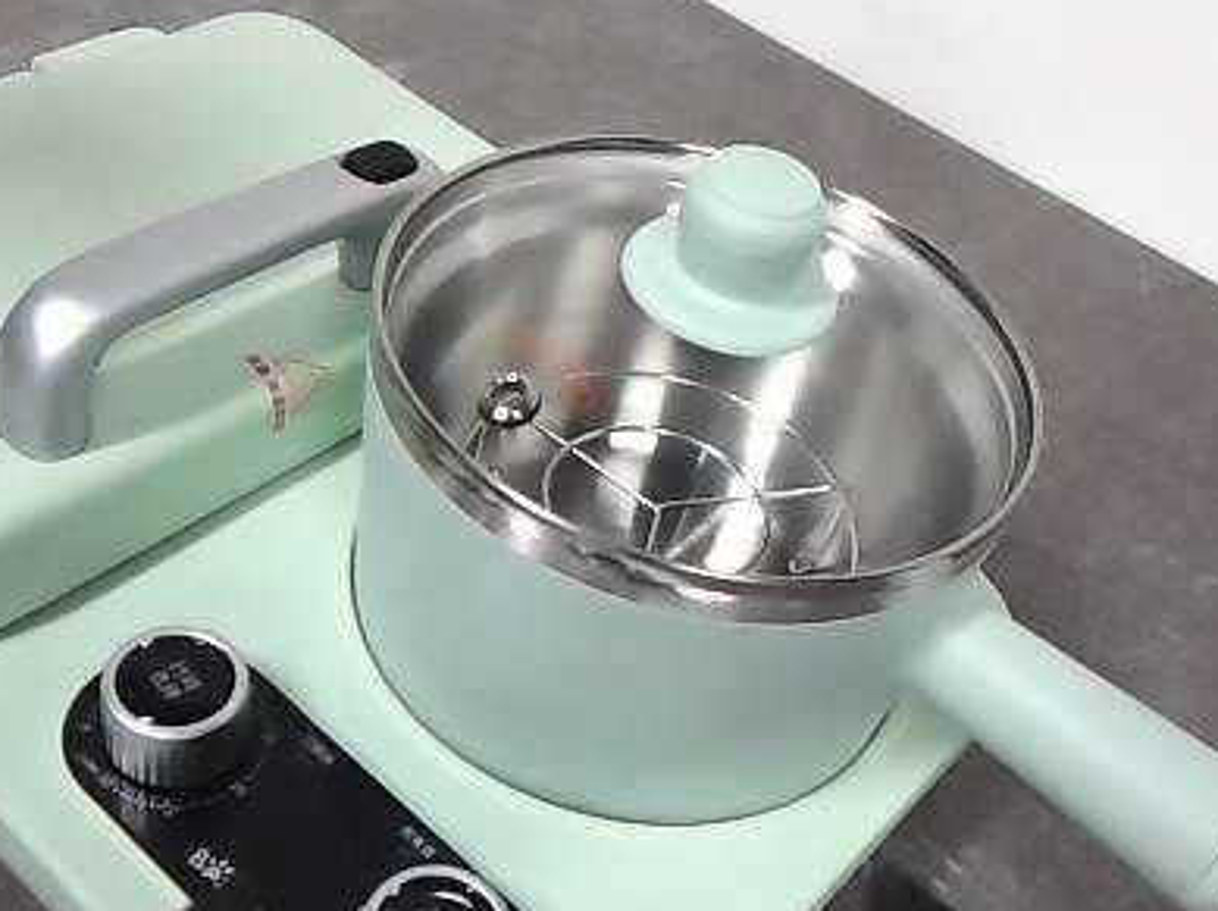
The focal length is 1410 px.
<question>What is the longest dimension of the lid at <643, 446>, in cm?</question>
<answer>15.5 centimetres</answer>
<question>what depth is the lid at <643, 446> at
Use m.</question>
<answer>0.391 metres</answer>
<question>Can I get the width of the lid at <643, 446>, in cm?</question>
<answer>10.0 centimetres</answer>
